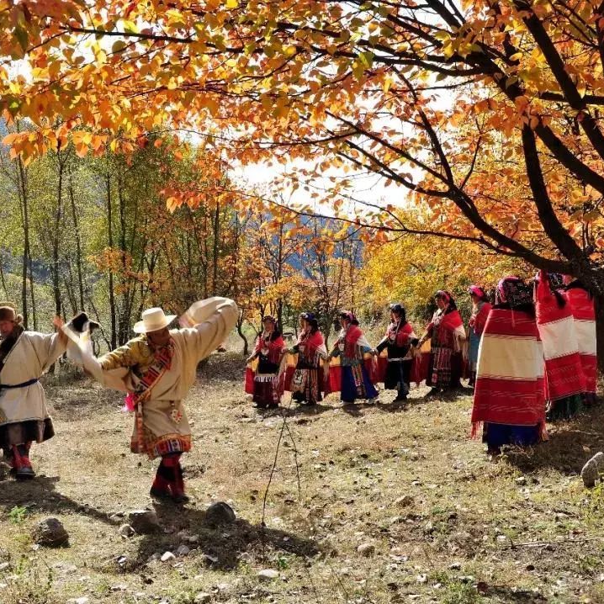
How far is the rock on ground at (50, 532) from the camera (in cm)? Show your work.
Edge pixels: (32, 534), (68, 534)
Real size ~ 28.3 cm
Size in pixels = 68 - 32 = 36 px
Focal length ~ 690 px
Distance = focal length * real size / size in pixels = 690 * 28.3 / 36 = 542.4 cm
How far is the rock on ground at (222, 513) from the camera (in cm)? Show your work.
Edge pixels: (205, 513), (235, 513)
Real size ~ 25.6 cm
Size in pixels = 235 - 205 = 30 px
Distance = focal length * real size / size in pixels = 690 * 25.6 / 30 = 588.8 cm
